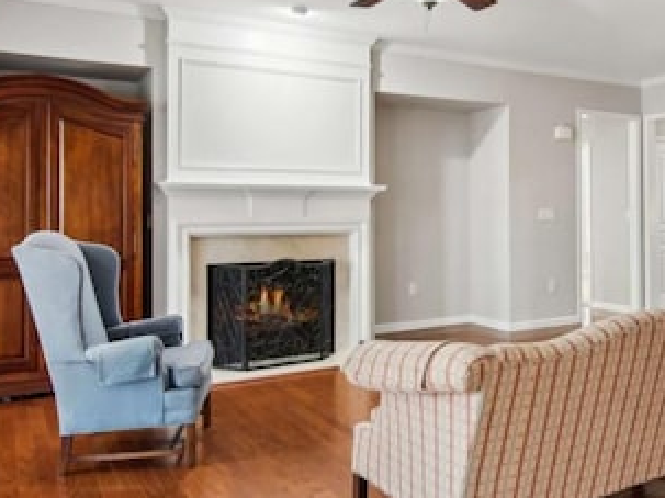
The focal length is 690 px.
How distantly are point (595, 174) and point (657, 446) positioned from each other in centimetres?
562

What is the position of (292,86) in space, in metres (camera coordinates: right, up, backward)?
(-0.27, 1.22, -5.20)

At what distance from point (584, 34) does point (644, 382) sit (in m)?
3.71

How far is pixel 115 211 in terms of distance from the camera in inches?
186

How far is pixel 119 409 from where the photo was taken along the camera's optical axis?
129 inches

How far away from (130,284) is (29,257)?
1.56 m

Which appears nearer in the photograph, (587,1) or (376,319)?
(587,1)

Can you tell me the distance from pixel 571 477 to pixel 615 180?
19.6 ft

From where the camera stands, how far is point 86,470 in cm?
335

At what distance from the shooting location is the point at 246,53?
5.07 meters

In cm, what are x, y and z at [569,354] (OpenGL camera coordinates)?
(72, -32, -200)

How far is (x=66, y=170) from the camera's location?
4596 mm

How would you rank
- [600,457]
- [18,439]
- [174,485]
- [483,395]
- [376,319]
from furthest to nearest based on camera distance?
[376,319] > [18,439] > [174,485] > [600,457] > [483,395]

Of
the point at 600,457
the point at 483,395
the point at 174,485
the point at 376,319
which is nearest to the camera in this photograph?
the point at 483,395

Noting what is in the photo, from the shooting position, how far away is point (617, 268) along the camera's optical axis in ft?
24.7

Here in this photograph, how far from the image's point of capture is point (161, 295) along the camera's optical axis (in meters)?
5.00

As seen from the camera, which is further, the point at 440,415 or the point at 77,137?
the point at 77,137

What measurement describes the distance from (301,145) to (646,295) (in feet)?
13.8

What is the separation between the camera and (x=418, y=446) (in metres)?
2.19

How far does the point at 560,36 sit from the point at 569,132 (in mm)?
1467

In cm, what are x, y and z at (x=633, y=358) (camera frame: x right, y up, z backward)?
(99, -36, -214)

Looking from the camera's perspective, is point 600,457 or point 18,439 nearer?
point 600,457

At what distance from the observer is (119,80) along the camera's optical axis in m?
5.45
